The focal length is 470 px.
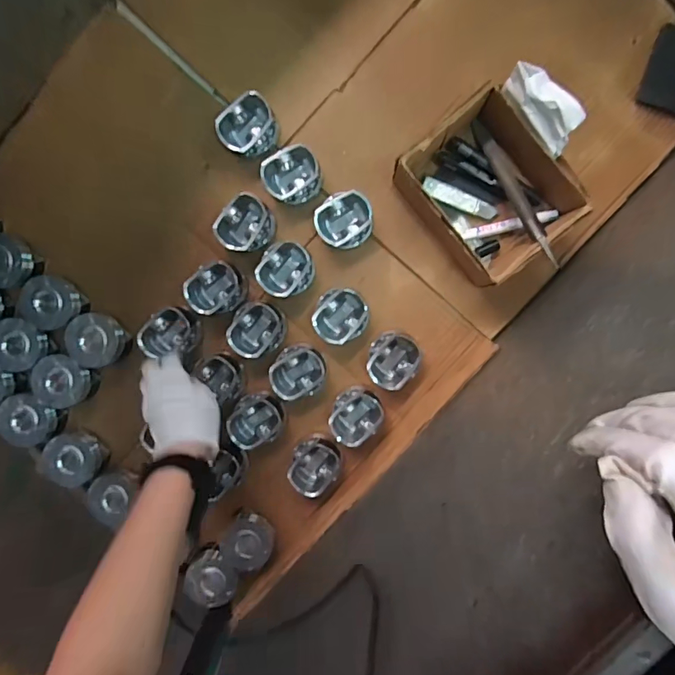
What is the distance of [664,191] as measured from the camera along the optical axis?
22.14 inches

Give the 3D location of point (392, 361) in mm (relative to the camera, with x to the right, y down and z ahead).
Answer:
(78, 35, 664)

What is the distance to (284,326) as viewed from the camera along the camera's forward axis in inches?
26.75

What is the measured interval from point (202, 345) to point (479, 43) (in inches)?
21.90

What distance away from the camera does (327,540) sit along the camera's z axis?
25.03 inches

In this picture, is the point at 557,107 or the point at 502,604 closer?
the point at 502,604

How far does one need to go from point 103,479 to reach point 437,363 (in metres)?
0.52

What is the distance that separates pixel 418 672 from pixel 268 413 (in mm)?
428

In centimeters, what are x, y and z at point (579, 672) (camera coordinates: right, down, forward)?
(12.1, 16.7, 23.3)

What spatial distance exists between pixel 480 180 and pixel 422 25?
218 mm

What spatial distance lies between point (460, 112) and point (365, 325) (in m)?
0.29

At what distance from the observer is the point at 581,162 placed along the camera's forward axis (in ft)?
2.10

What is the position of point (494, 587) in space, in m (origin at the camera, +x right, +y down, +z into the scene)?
(0.104, 0.166, 0.310)

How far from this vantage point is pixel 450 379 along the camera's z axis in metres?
0.66

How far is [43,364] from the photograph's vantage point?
2.163 ft

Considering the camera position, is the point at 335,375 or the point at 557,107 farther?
the point at 335,375

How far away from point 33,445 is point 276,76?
0.63 m

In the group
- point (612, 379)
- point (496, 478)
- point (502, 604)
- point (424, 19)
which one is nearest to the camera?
point (502, 604)

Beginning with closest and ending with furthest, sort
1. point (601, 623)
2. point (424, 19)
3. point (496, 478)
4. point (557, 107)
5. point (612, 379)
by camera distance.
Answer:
1. point (601, 623)
2. point (612, 379)
3. point (496, 478)
4. point (557, 107)
5. point (424, 19)

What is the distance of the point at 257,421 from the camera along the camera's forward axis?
2.264ft

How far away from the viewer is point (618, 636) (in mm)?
227

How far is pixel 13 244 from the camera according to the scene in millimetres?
643

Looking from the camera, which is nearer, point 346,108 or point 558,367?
point 558,367
